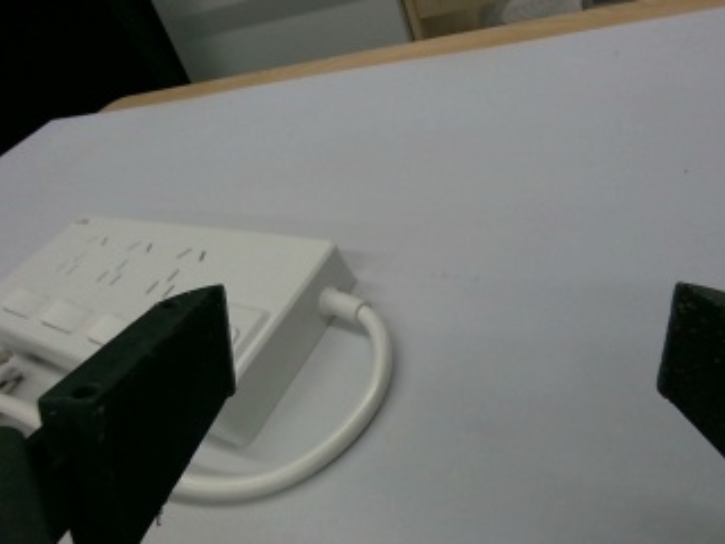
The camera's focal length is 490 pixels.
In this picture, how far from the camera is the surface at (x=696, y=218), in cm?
18 centimetres
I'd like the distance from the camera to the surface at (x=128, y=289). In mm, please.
246 millimetres
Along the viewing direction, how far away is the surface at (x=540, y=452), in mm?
144 millimetres
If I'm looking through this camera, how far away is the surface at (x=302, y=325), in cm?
20 centimetres
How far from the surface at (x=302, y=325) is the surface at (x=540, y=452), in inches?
4 inches
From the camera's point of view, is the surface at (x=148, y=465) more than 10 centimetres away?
no
